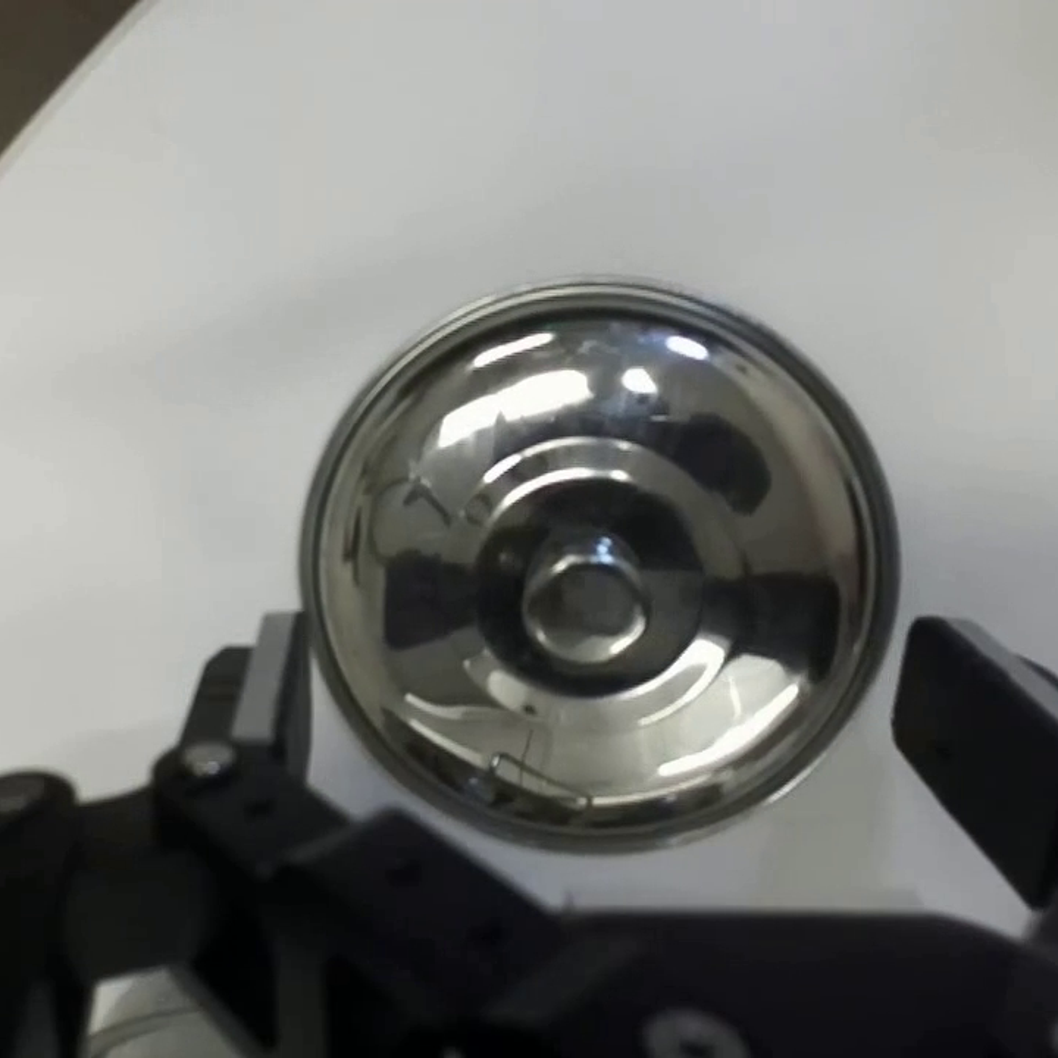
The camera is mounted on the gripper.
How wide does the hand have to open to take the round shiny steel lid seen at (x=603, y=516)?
around 97 mm
